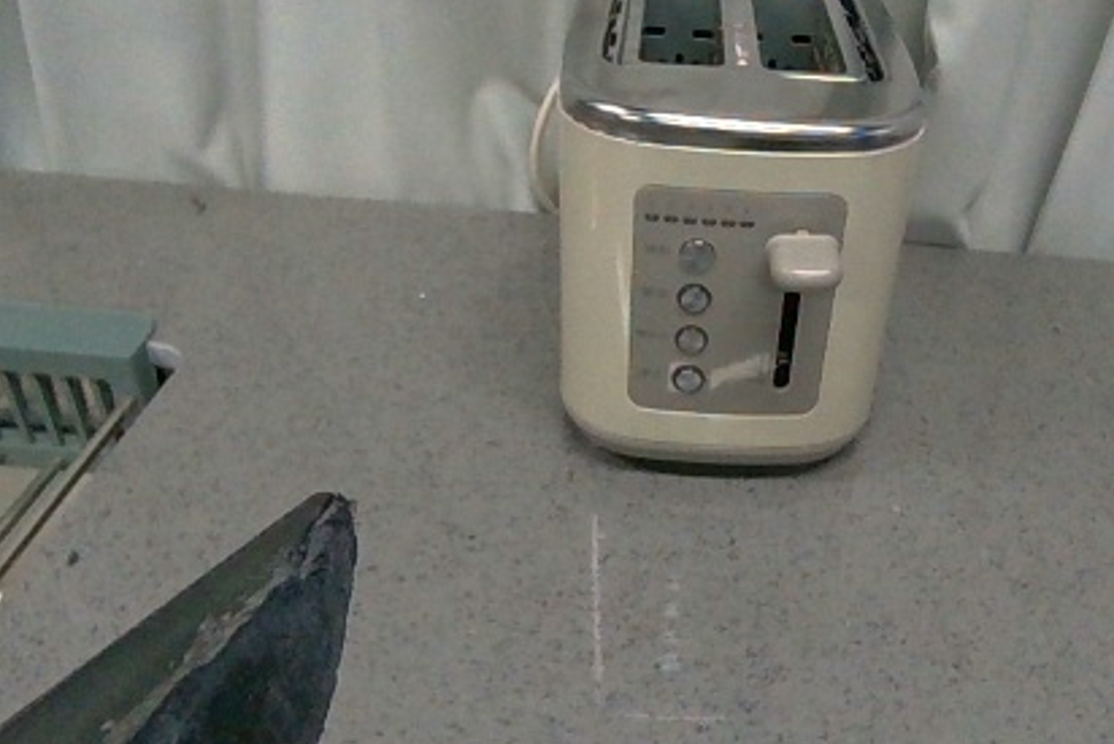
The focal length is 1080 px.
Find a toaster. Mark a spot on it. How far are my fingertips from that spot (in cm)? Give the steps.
Where the fingertips would meet: at (801, 531), depth: about 10.2 cm
Toaster: at (742, 114), depth: about 41.1 cm
Ahead = object depth - fingertip depth = 41.1 - 10.2 = 30.9 cm
Right of the fingertips: about 0.9 cm
Down from the fingertips: about -10.2 cm
Total distance = sqrt(ahead^2 + right^2 + down^2) = sqrt(30.9^2 + 0.9^2 + (-10.2)^2) = 32.6 cm
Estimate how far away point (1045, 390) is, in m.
0.59
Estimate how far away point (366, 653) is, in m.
0.42
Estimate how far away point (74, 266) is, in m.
0.65
